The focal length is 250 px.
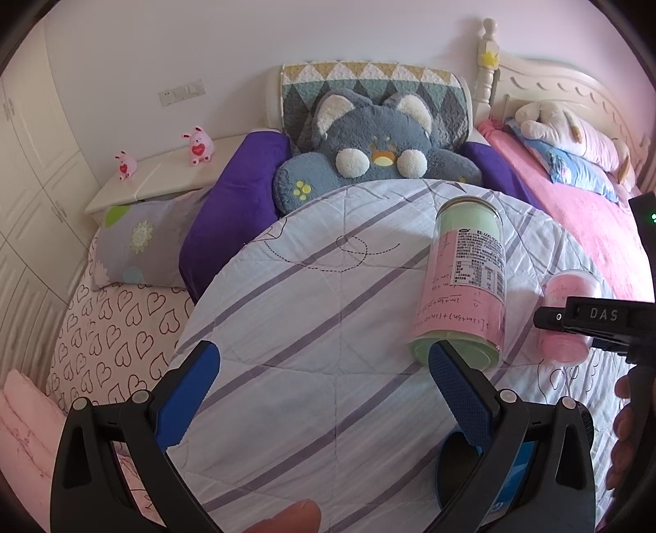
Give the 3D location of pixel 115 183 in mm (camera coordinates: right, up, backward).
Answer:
(-1130, 474, -967)

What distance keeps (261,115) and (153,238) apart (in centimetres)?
68.2

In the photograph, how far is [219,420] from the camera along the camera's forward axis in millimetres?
149

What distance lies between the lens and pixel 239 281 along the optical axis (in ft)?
0.734

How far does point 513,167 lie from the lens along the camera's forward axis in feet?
2.048

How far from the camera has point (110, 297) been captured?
74.6cm

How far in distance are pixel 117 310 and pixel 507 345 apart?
1078 mm

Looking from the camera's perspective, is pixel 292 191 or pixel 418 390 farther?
pixel 292 191

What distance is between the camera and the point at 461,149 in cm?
71.2

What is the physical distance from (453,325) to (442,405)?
71 millimetres

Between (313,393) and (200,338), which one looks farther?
(200,338)

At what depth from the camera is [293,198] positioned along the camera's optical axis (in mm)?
648

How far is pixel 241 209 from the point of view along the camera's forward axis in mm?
525

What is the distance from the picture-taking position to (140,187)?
0.872 m

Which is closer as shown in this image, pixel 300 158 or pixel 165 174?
pixel 300 158

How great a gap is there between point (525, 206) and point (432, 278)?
25.9 centimetres

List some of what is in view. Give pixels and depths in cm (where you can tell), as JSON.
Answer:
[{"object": "white nightstand", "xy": [164, 176], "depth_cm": 88.6}, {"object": "grey plush cushion", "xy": [369, 152], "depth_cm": 66.8}, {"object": "cup", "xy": [566, 349]}, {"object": "tall clear jar", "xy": [463, 283]}, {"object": "striped white quilt", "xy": [312, 295], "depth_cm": 21.1}]

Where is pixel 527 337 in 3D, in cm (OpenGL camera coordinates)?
(18.6, -6.1, -16.7)
